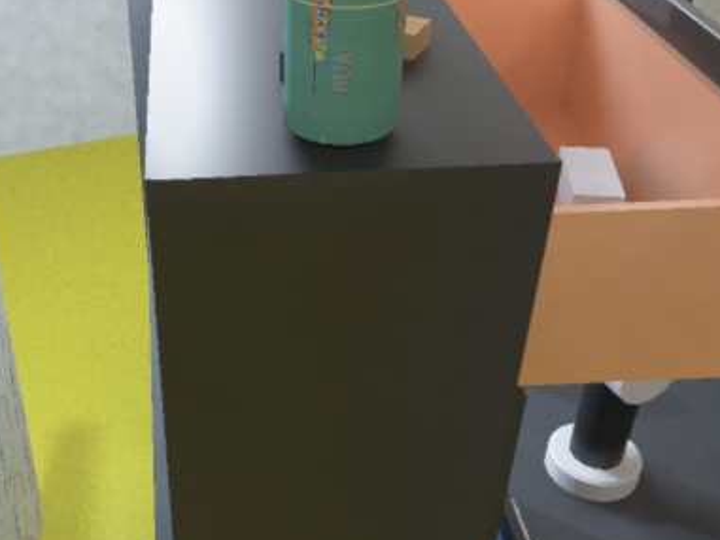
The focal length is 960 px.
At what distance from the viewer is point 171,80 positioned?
622mm

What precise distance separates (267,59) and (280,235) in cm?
16.9

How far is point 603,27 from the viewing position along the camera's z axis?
35.46 inches

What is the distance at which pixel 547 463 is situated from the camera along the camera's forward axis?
1.303m

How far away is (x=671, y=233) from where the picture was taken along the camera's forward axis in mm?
599

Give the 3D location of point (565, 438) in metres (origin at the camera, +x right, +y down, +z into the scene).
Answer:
(0.261, 0.220, 1.307)

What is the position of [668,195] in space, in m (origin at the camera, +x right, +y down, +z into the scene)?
(0.234, -0.058, 0.798)

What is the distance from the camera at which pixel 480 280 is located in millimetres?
584

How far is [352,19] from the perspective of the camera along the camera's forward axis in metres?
0.504

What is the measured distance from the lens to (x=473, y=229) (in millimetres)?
562

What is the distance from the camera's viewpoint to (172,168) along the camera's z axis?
521mm
